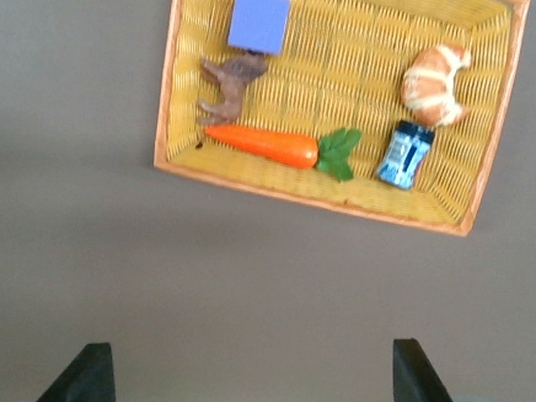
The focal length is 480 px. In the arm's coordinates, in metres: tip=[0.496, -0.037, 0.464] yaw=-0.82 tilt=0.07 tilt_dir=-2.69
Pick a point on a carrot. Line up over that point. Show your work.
Carrot: pixel (296, 150)
Going straight down, the gripper lands at: (281, 158)
Gap right in the picture: about 0.019 m
Gap up in the picture: about 0.011 m
Picture right, in the arm's axes = (cos(yaw), sin(yaw)) = (cos(-0.82), sin(-0.82)) = (0.682, -0.731)
Picture up, in the arm's axes = (-sin(yaw), cos(yaw)) = (0.731, 0.682)
Move = gap right * picture right + gap up * picture up = 0.019 * (0.682, -0.731) + 0.011 * (0.731, 0.682) = (0.021, -0.006) m
Goal = tip + move = (0.496, -0.037) + (0.021, -0.006) = (0.517, -0.043) m
Length of the move = sqrt(0.021^2 + (-0.006)^2) = 0.022 m
Lined up to begin with (within 0.02 m)? 0.022 >= 0.02, so no
